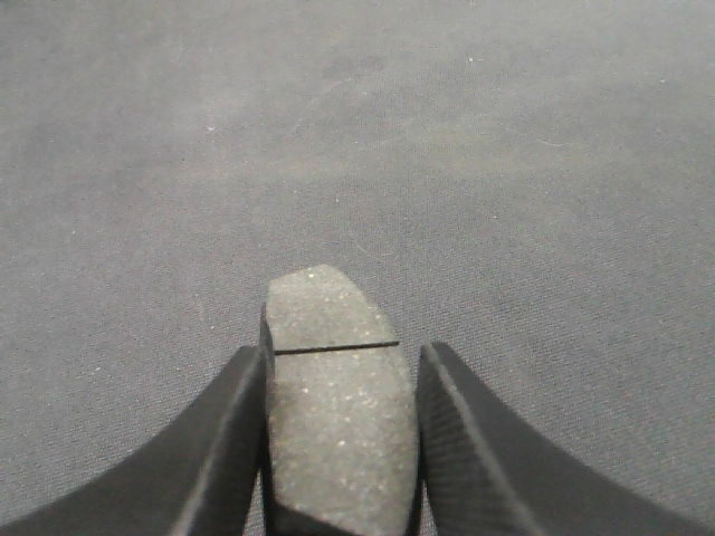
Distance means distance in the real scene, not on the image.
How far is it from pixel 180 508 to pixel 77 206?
45.1 centimetres

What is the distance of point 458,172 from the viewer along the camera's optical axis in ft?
1.423

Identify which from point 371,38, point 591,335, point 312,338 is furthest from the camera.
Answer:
point 371,38

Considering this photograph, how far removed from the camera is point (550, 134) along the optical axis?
450 mm

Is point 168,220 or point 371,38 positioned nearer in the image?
point 168,220

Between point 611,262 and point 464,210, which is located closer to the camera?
point 611,262

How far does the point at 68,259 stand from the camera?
1.398ft

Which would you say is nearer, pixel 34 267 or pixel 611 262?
pixel 611 262

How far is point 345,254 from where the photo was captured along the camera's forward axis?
395mm

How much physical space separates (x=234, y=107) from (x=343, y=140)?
122 millimetres

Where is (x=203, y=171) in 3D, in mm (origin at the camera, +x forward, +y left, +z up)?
(471, 120, 63)

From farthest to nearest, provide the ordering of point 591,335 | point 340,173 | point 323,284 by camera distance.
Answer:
1. point 340,173
2. point 591,335
3. point 323,284

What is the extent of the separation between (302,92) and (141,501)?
0.498 m

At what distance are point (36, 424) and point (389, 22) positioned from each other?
49.8cm

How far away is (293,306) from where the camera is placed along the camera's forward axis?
151 millimetres

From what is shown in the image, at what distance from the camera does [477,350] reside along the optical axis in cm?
33.4

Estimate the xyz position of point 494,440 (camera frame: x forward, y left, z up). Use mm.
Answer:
(81, -22, -28)

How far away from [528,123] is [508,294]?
0.177m

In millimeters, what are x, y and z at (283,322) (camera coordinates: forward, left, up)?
(142, 16, -20)

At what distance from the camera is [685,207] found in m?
0.384

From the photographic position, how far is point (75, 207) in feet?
1.515

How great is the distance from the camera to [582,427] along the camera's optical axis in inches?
11.78

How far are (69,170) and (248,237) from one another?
0.651ft
